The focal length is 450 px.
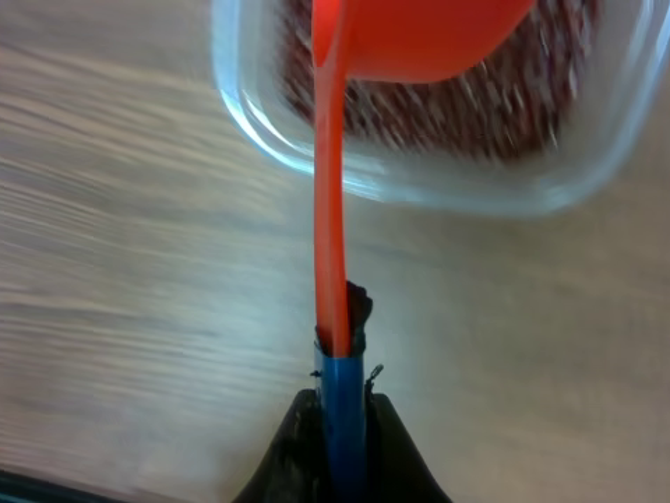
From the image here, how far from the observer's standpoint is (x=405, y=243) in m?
0.27

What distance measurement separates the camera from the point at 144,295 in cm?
31.8

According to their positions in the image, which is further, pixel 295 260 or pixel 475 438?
pixel 475 438

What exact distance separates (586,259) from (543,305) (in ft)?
0.12

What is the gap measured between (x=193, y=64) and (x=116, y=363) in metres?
0.23

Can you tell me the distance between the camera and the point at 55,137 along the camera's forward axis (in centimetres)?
28.3

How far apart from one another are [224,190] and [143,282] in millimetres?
94

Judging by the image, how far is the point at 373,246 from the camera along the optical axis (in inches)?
10.69

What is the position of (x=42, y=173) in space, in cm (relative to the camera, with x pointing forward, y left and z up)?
(29.5, 18.5, 4.9)

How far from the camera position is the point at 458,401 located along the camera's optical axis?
0.996 ft

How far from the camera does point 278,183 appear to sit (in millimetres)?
267

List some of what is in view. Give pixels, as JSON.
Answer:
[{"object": "red plastic scoop", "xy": [419, 34]}]

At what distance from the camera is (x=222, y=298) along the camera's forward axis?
1.006ft

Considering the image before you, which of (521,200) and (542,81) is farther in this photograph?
(521,200)

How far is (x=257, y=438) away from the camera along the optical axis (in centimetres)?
35.1

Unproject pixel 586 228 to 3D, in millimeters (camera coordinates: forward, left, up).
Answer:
(243, -140, 13)

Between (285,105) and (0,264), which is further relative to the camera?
(0,264)
